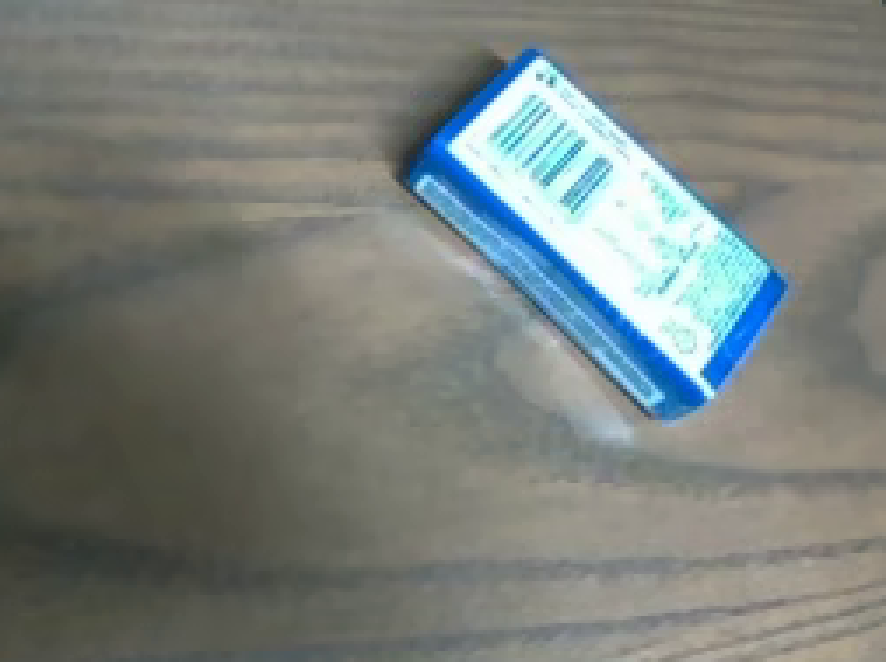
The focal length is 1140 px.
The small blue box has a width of 3.9 centimetres.
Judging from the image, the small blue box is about 7.5 centimetres long.
